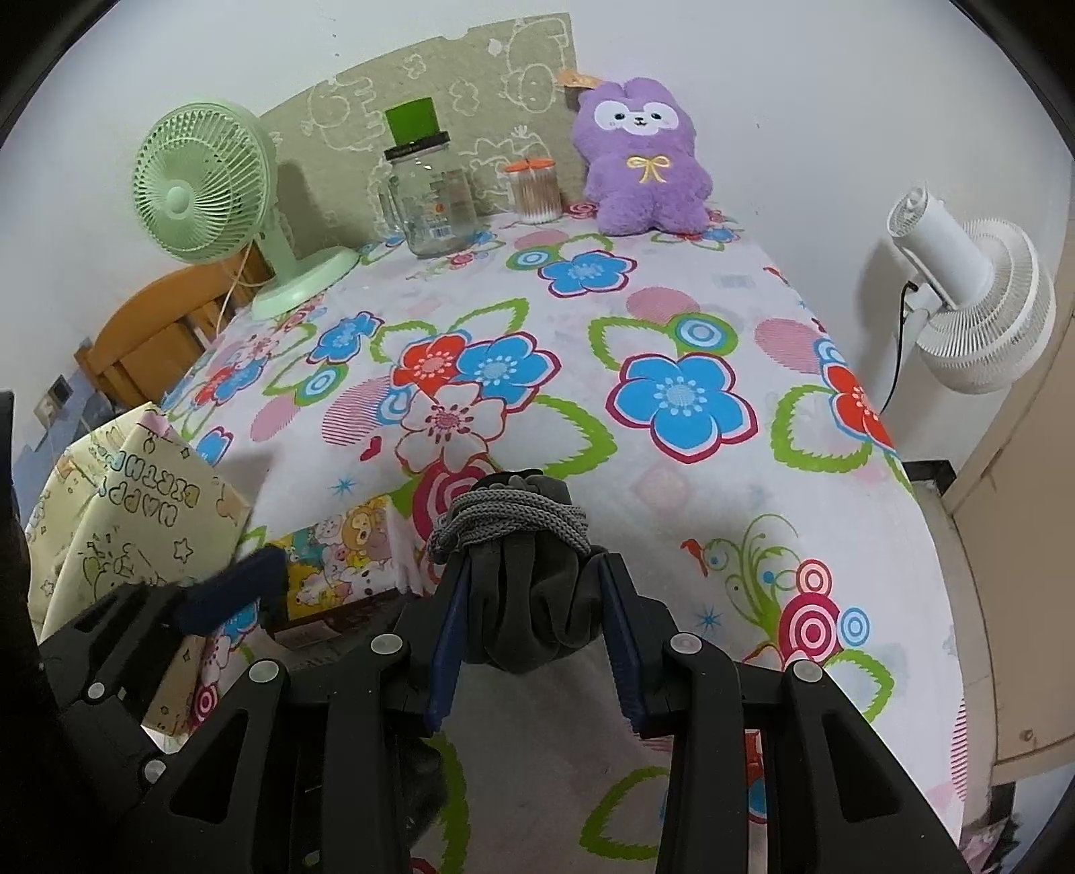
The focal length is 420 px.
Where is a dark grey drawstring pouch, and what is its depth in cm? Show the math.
Location: (535, 589)
Endpoints: (471, 573), (596, 573)
Size in the image = 596 - 471 = 125 px
Real size ≈ 3.5 cm
Distance = focal length * real size / size in the image = 420 * 3.5 / 125 = 11.8 cm
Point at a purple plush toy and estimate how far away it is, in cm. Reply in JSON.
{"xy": [647, 180], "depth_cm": 32.9}
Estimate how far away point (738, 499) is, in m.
0.167
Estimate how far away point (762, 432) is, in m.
0.188
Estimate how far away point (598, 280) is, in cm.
31.2
